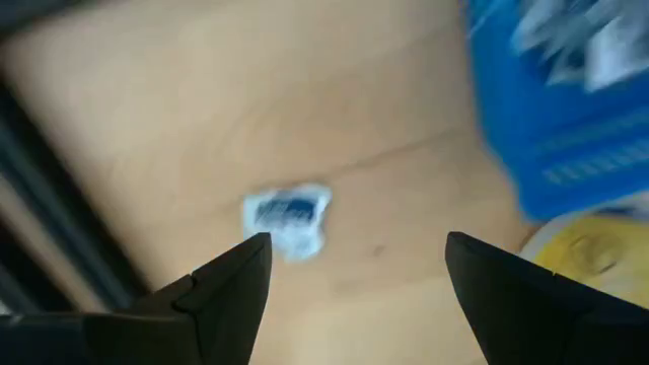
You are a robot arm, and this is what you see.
Estimate the position of the single packet with respect to the gripper's fingertips: three numbers x, y, z in cm, camera axes x right, y down, z forward.
(-3.3, -0.2, 8.0)

